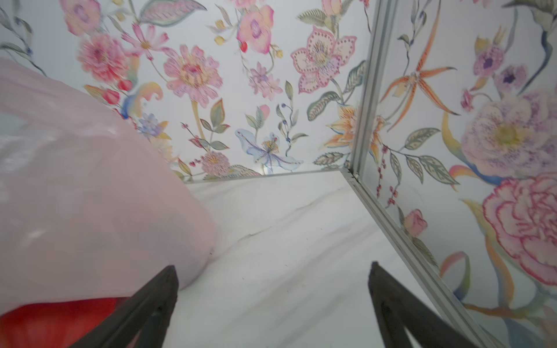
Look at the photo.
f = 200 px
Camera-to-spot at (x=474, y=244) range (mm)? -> 322
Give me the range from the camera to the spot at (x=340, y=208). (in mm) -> 478
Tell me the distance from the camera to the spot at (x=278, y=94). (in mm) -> 569
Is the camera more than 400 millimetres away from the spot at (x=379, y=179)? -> Yes.
